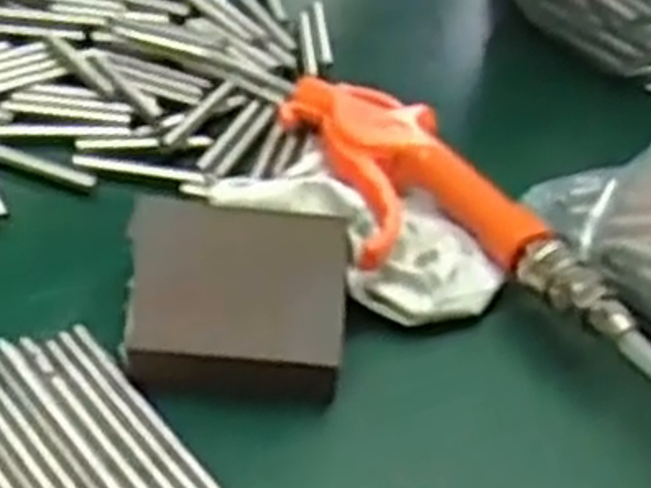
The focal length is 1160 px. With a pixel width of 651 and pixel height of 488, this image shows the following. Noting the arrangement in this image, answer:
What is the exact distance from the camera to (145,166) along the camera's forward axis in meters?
0.50

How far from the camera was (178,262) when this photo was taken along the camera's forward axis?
1.391 feet

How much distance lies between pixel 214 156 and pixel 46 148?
7.3 cm

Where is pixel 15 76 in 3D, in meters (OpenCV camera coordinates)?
(-0.145, -0.078, 0.545)

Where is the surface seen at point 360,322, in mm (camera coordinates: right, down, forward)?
(14, 31, 457)

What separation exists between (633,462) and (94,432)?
191 mm

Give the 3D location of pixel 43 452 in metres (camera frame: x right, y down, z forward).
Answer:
(-0.092, 0.068, 0.385)

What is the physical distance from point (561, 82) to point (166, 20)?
0.21 m

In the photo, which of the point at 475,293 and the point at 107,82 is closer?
the point at 475,293

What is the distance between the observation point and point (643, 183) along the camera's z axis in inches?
17.70

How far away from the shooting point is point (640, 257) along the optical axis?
436 mm

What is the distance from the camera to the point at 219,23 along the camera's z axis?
58.2 centimetres

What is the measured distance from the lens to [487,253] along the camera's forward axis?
45.6 centimetres

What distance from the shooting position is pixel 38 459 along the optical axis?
0.38m

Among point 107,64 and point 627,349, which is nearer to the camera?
point 627,349

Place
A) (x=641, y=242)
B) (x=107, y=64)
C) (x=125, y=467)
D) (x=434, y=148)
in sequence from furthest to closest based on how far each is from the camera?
(x=107, y=64), (x=434, y=148), (x=641, y=242), (x=125, y=467)

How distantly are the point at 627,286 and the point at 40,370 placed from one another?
0.22 meters

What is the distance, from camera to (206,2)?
1.956 feet

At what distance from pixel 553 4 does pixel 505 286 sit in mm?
199

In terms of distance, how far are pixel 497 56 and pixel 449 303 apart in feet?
0.80

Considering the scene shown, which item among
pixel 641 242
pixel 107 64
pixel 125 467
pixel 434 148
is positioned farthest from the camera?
pixel 107 64

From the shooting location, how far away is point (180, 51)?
0.56 metres

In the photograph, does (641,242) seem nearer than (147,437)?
No
